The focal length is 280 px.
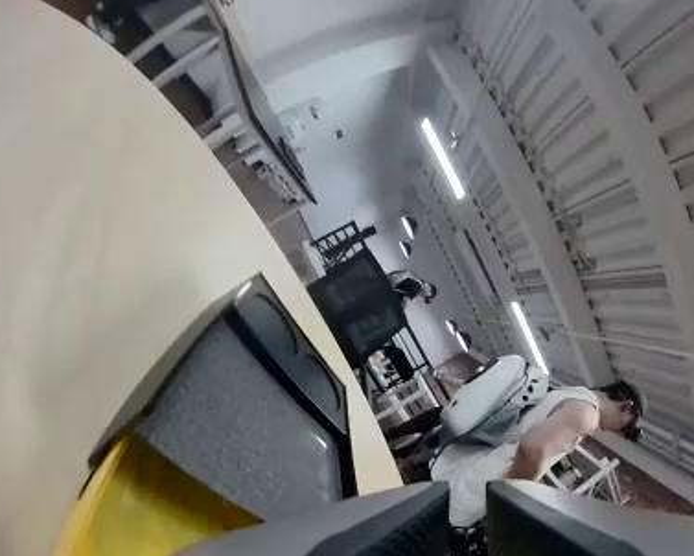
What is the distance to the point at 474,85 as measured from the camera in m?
2.784

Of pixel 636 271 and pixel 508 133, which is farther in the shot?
pixel 508 133

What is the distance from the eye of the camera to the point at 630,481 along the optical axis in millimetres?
1232

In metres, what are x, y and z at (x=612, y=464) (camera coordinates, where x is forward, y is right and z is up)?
(1.210, 2.087, -1.538)

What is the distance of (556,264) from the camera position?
243.9cm

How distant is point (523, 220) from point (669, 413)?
9.050 ft

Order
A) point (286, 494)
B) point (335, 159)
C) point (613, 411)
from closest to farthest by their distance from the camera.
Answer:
1. point (286, 494)
2. point (613, 411)
3. point (335, 159)

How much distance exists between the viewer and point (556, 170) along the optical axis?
217.5cm

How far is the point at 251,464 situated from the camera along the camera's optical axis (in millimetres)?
179

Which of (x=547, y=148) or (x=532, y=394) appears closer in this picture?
(x=532, y=394)

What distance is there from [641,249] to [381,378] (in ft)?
8.975

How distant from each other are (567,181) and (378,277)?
7.248ft

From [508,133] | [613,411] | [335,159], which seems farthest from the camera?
[335,159]

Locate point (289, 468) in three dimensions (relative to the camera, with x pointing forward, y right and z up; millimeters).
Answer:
(208, -59, -151)

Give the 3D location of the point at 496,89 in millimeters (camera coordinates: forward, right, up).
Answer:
(2589, 1400, 2193)

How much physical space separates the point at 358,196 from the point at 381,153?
815 millimetres

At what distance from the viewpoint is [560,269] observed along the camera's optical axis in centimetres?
242.2

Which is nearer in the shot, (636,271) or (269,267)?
(269,267)

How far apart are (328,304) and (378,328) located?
0.285 metres

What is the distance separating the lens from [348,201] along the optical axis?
499.7 centimetres

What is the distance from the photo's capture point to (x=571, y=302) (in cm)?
235.8

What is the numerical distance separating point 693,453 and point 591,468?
0.989 meters

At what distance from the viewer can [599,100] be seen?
1.179 m
